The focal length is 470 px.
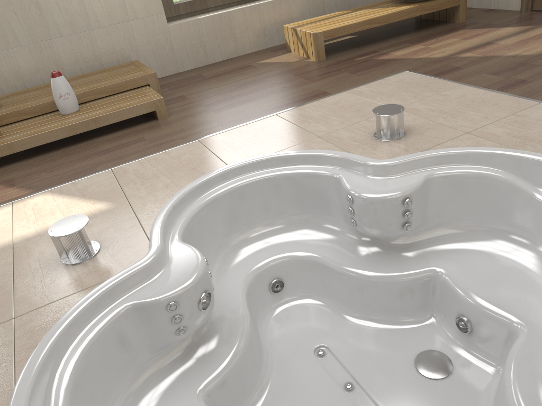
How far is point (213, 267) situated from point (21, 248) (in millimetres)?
804

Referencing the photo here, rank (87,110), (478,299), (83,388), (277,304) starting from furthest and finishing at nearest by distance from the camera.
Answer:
(87,110) → (277,304) → (478,299) → (83,388)

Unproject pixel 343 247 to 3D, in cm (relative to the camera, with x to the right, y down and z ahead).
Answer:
(34, 21, 222)

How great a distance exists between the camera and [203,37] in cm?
415

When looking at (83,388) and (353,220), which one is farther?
(353,220)

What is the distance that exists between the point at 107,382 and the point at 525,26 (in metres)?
3.79

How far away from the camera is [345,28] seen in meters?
3.69

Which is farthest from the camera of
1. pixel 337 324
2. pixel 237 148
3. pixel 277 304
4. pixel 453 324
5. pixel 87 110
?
pixel 87 110

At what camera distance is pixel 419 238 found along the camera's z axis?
2123mm

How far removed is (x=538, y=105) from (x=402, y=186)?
0.95 meters

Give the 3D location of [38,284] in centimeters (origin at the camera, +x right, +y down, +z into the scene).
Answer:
(-83, 29, 169)

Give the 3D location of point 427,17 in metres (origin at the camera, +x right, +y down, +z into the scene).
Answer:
(1.48, -1.74, 4.41)

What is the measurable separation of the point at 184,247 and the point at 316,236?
75 centimetres

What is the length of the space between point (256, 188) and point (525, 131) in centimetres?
125

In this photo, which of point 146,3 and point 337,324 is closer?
point 337,324

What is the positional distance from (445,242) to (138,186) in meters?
1.45

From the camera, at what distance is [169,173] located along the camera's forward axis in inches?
91.9

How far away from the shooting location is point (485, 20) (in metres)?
3.99

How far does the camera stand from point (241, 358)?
1.80 meters

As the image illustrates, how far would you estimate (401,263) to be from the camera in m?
2.07

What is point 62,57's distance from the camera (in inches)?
146

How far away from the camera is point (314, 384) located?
1.89m

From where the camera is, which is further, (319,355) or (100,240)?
(319,355)
